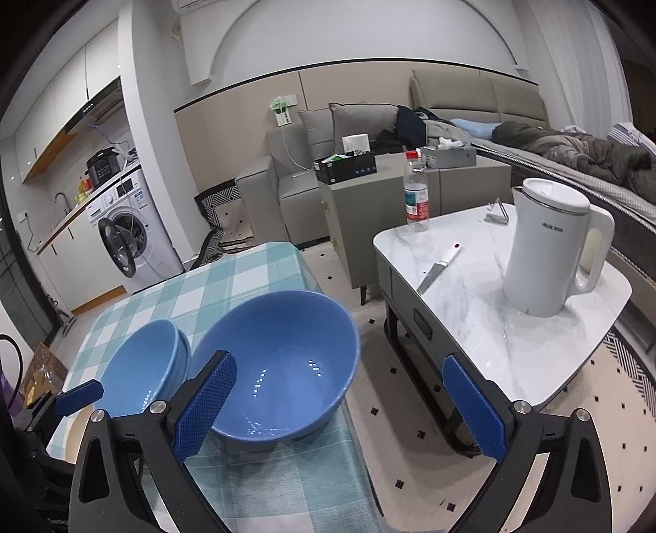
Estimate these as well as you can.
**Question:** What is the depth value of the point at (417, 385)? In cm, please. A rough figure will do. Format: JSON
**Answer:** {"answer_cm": 68}

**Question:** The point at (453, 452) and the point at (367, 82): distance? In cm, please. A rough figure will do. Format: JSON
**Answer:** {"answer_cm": 233}

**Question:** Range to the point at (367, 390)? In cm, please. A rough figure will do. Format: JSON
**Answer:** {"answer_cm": 72}

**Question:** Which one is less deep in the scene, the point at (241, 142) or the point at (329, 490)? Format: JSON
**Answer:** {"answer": "point at (329, 490)"}

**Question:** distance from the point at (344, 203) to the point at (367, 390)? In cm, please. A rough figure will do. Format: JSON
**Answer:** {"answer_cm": 57}

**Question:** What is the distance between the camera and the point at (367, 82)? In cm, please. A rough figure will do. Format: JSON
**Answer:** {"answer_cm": 155}

